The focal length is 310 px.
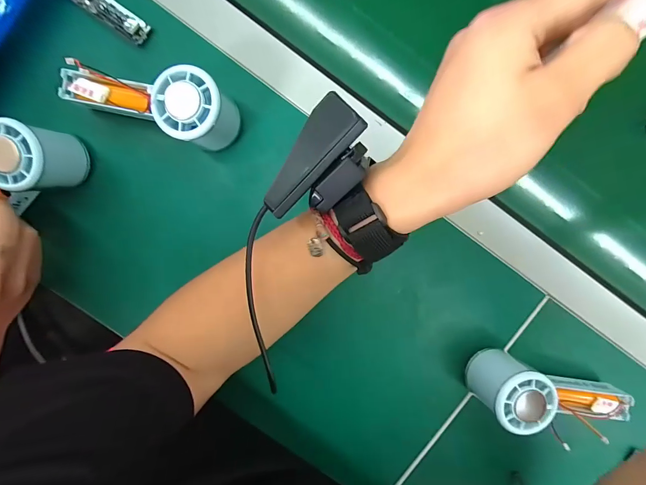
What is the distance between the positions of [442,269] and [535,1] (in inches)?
9.34

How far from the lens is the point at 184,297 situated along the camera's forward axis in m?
0.237

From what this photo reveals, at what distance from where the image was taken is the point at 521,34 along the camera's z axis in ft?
0.435

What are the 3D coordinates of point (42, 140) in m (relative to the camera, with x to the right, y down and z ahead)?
(-0.232, -0.084, 0.259)

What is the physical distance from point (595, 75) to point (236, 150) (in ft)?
0.919

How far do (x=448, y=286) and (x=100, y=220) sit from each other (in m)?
0.371

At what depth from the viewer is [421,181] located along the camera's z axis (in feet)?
0.545

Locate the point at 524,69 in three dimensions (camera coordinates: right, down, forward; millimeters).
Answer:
(84, -72, 132)

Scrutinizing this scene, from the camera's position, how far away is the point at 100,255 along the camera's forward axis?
331 millimetres

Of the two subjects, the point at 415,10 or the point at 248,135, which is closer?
the point at 248,135

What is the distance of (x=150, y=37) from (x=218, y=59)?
0.067 metres

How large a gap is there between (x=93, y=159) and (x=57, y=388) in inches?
8.65

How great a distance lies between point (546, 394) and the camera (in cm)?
27.9

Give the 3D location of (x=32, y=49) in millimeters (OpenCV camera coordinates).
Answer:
(-260, -172, 281)

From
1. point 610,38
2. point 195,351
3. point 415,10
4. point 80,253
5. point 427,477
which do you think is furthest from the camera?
point 415,10

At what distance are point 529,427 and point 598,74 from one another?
28.5 centimetres

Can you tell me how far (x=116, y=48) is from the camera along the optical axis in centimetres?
30.0

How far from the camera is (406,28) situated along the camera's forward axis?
94.0 cm

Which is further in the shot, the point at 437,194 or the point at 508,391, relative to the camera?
the point at 508,391

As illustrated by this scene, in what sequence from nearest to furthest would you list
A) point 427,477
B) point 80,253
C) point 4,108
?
1. point 4,108
2. point 80,253
3. point 427,477

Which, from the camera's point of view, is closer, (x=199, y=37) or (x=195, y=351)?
(x=195, y=351)

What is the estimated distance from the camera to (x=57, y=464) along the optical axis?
6.03 inches

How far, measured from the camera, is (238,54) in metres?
0.309
